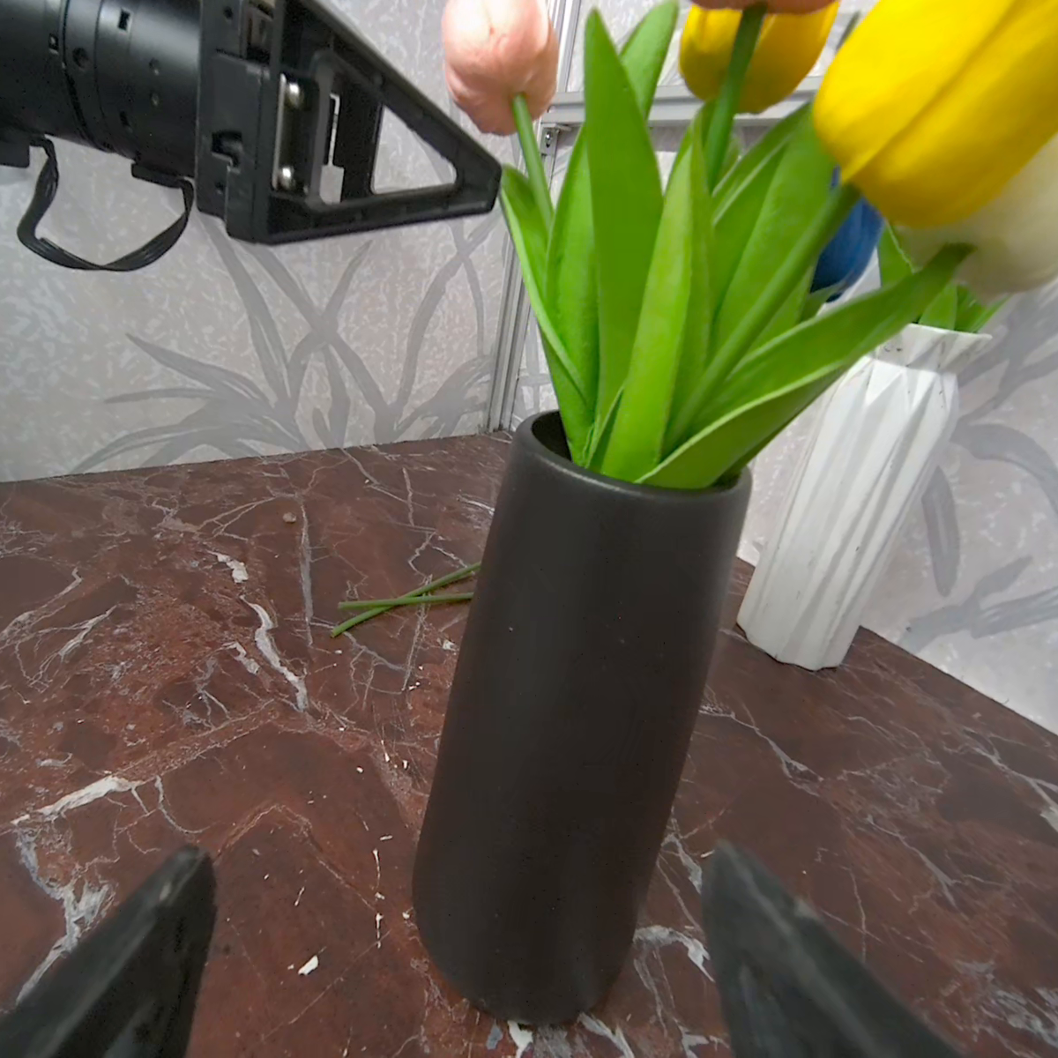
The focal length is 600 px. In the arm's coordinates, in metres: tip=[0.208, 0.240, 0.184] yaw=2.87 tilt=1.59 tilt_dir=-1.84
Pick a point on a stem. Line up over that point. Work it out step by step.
Stem: pixel (523, 112)
Going straight down, the gripper lands: below the picture
Offset right in the picture: about 0.007 m
Offset up in the picture: about 0.134 m
Picture right, in the arm's axes = (cos(yaw), sin(yaw)) = (cos(2.87), sin(2.87)) = (-0.963, 0.268)
Picture up, in the arm's axes = (-sin(yaw), cos(yaw)) = (-0.268, -0.963)
Move = offset right * picture right + offset up * picture up = 0.007 * (-0.963, 0.268) + 0.134 * (-0.268, -0.963) = (-0.043, -0.127) m
Goal = tip + move = (0.208, 0.240) + (-0.043, -0.127) = (0.165, 0.113) m
Length of the move = sqrt((-0.043)^2 + (-0.127)^2) = 0.134 m
Lined up before the move (within 0.02 m)? 0.134 >= 0.02, so no
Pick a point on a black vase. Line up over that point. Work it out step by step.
Black vase: pixel (593, 619)
Going straight down, the gripper lands: below the picture
Offset right in the picture: about 0.041 m
Offset up in the picture: about 0.074 m
Picture right, in the arm's axes = (cos(yaw), sin(yaw)) = (cos(2.87), sin(2.87)) = (-0.963, 0.268)
Picture up, in the arm's axes = (-sin(yaw), cos(yaw)) = (-0.268, -0.963)
Move = offset right * picture right + offset up * picture up = 0.041 * (-0.963, 0.268) + 0.074 * (-0.268, -0.963) = (-0.059, -0.060) m
Goal = tip + move = (0.208, 0.240) + (-0.059, -0.060) = (0.149, 0.180) m
Length of the move = sqrt((-0.059)^2 + (-0.060)^2) = 0.084 m
Lined up before the move (within 0.02 m)? 0.084 >= 0.02, so no
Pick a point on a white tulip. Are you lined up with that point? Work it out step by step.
White tulip: pixel (1034, 226)
Going straight down, the gripper lands: below the picture
Offset right in the picture: about 0.097 m
Offset up in the picture: about 0.057 m
Picture right, in the arm's axes = (cos(yaw), sin(yaw)) = (cos(2.87), sin(2.87)) = (-0.963, 0.268)
Picture up, in the arm's axes = (-sin(yaw), cos(yaw)) = (-0.268, -0.963)
Move = offset right * picture right + offset up * picture up = 0.097 * (-0.963, 0.268) + 0.057 * (-0.268, -0.963) = (-0.109, -0.029) m
Goal = tip + move = (0.208, 0.240) + (-0.109, -0.029) = (0.099, 0.211) m
Length of the move = sqrt((-0.109)^2 + (-0.029)^2) = 0.113 m
Lined up (within 0.02 m)? 0.113 >= 0.02, so no
